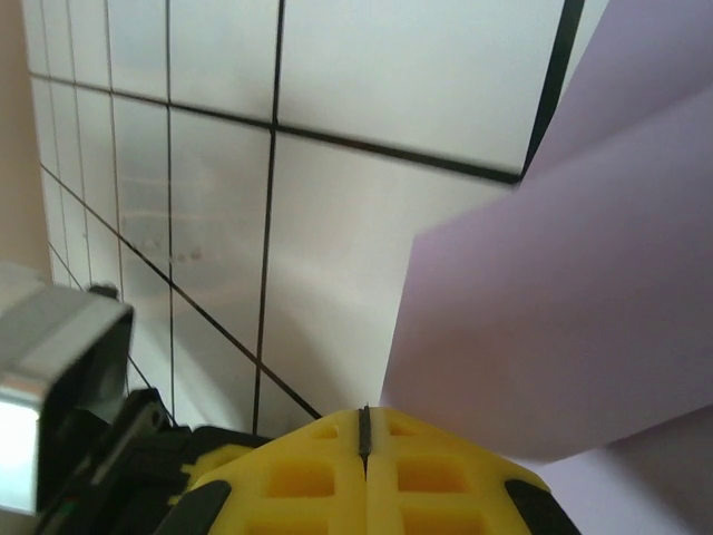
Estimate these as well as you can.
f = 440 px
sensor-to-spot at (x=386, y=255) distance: 13 centimetres
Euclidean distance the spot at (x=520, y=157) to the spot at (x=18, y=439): 13 centimetres
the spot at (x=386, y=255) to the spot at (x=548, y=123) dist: 6 centimetres
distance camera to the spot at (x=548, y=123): 9 centimetres
